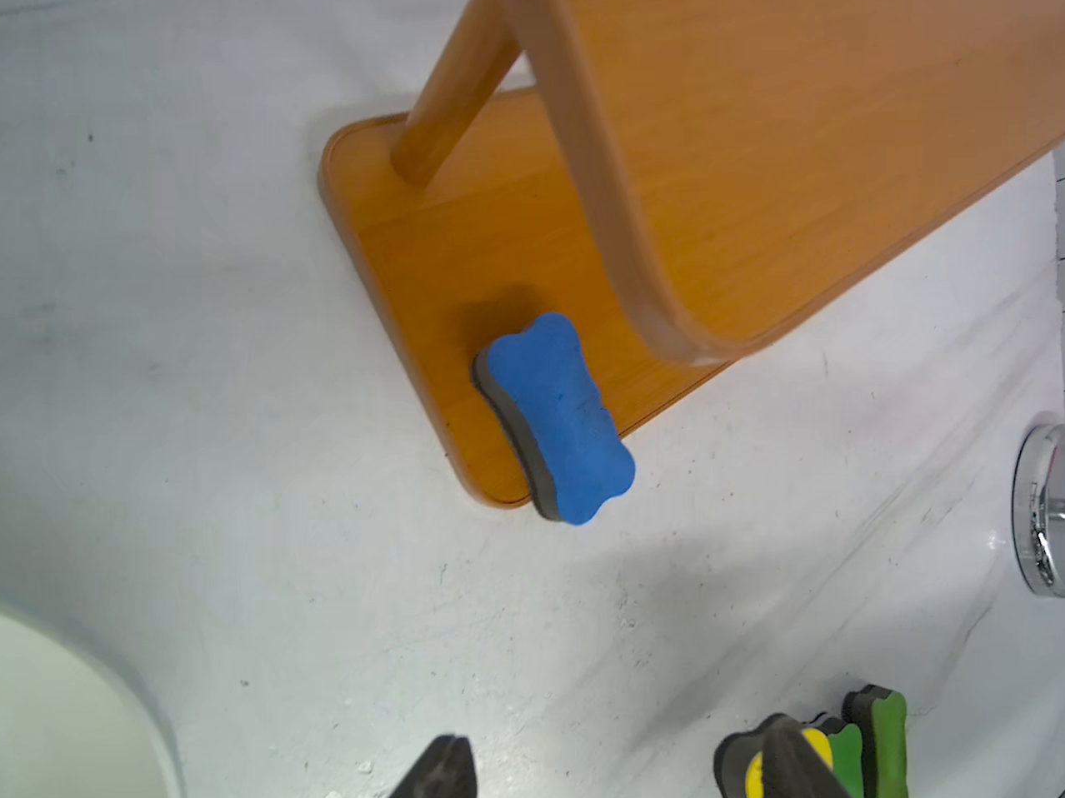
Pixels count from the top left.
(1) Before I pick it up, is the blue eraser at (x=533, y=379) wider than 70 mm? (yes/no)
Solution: no
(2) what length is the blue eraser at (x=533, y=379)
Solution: approx. 68 mm
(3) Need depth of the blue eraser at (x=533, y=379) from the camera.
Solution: approx. 200 mm
